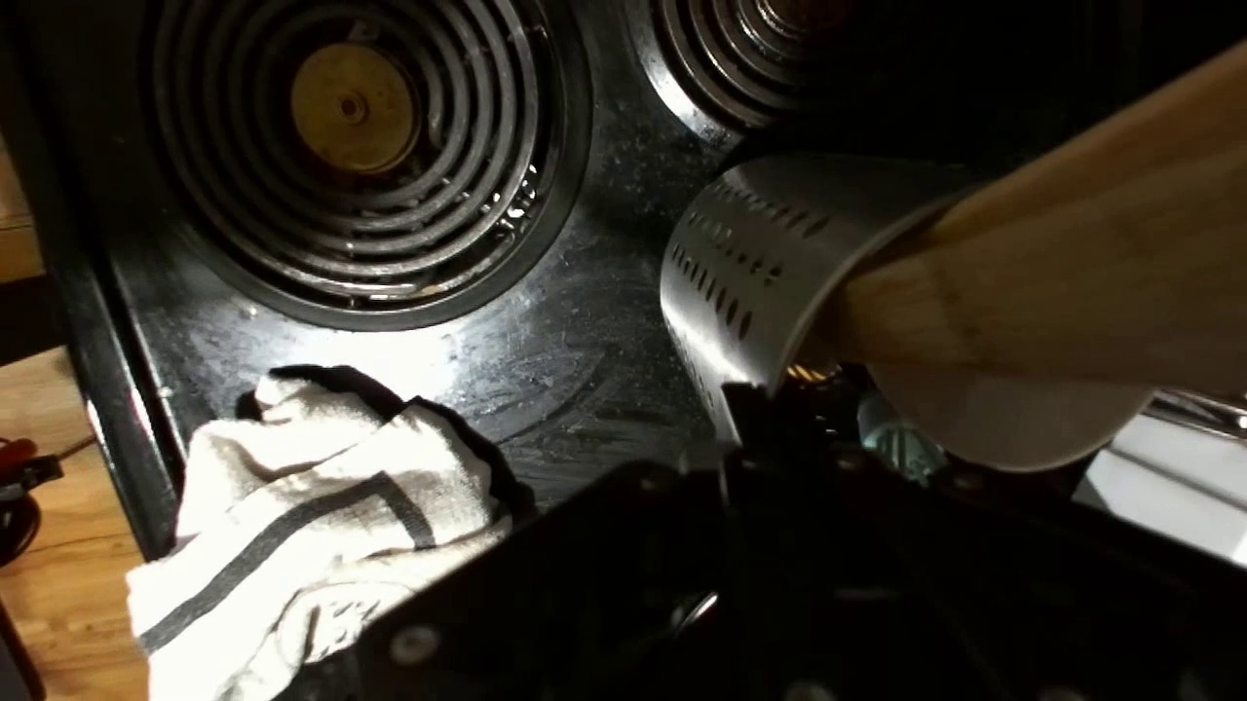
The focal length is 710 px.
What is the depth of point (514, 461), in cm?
41.7
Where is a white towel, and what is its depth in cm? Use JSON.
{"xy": [339, 509], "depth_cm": 35.6}
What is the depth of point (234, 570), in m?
0.349
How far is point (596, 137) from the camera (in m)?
0.372
